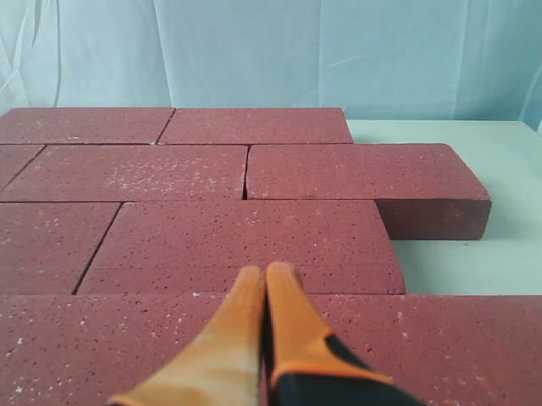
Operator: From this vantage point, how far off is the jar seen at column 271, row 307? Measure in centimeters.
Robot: Not in this picture
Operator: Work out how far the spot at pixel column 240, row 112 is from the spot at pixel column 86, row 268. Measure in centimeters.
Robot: 32.3
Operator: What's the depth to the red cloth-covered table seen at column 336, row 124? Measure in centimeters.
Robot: Not visible
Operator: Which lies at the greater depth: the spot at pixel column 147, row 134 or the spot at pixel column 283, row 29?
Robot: spot at pixel column 283, row 29
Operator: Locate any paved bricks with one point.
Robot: column 246, row 233
